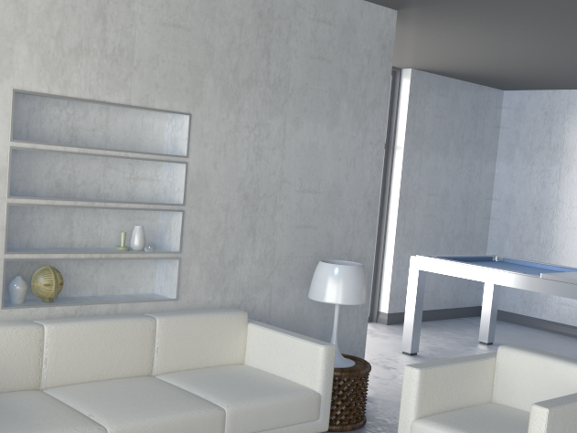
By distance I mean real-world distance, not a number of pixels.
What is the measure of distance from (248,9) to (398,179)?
3721 mm

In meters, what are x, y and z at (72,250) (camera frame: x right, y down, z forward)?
(-1.05, 0.17, 4.03)

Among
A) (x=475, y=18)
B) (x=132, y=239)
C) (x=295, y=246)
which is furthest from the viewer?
(x=475, y=18)

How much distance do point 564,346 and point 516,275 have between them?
6.84 ft

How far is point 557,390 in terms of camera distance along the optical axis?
3674mm

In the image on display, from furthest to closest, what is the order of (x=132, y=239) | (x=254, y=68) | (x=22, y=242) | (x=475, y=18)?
(x=475, y=18) > (x=254, y=68) > (x=132, y=239) > (x=22, y=242)

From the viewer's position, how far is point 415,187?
7990 millimetres

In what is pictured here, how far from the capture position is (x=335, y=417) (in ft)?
14.7

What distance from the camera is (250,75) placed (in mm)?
4499

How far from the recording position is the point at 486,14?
5.04m

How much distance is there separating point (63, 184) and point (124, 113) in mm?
495

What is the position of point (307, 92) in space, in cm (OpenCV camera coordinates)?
(11, -72, 478)

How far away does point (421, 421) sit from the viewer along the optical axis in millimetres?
3546

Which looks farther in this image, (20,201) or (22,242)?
(22,242)

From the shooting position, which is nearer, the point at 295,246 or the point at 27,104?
the point at 27,104

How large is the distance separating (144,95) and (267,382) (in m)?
1.54

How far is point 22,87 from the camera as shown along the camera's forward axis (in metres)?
3.69

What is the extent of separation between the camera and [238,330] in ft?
14.1

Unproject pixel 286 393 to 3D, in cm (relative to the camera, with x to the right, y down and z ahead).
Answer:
(-1, 84, 381)

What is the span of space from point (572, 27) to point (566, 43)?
57 centimetres

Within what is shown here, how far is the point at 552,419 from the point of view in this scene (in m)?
3.10

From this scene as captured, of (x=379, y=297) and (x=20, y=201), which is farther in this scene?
(x=379, y=297)

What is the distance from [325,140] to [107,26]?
59.8 inches
